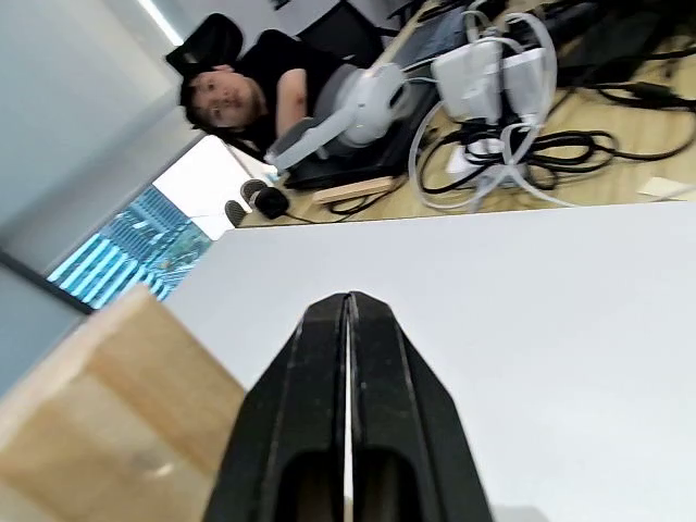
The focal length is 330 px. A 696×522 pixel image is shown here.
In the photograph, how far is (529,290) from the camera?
0.924ft

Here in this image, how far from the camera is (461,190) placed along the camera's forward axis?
420mm

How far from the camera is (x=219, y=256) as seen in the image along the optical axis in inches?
25.02

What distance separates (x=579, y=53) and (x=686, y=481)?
0.543m

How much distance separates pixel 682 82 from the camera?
0.365 metres

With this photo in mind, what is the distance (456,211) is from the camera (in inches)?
15.80

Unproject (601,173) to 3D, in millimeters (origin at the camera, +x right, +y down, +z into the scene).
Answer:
(259, -109, 336)

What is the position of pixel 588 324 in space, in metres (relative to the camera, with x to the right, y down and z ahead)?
(0.176, 0.032, 0.241)

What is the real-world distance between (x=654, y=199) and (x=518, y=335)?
0.598 ft

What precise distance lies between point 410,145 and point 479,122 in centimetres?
13.8

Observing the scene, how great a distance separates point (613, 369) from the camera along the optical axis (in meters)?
0.216

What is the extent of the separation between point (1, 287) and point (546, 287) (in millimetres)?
1546

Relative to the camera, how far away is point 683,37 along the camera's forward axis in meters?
0.405

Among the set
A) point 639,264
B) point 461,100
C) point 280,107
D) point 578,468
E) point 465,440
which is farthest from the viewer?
point 280,107

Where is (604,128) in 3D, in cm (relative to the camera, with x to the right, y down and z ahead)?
(29.2, -17.3, 37.5)

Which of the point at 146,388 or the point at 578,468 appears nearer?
the point at 146,388

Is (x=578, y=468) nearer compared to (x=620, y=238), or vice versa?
(x=578, y=468)

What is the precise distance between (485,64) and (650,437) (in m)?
0.405

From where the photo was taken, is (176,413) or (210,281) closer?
(176,413)

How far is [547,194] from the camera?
351mm

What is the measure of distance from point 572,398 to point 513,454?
0.053 m

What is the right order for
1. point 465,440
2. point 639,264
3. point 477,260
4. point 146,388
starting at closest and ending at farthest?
point 465,440 → point 146,388 → point 639,264 → point 477,260

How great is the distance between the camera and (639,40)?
418mm
